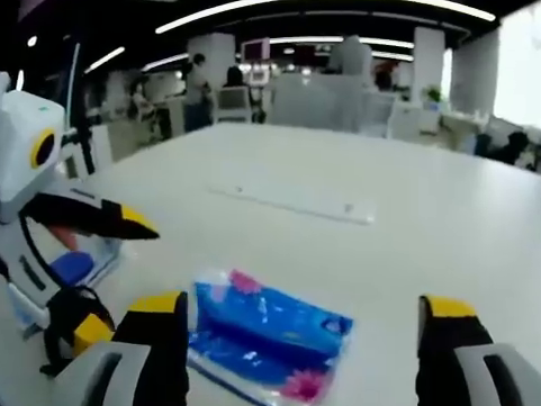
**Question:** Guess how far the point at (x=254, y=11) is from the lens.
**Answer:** ~395.2 cm

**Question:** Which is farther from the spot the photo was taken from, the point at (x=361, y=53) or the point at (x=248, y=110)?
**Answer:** the point at (x=248, y=110)

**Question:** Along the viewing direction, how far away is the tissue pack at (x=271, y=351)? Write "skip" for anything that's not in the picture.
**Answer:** ~15.4 cm

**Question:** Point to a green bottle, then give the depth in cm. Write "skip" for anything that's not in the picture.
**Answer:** skip

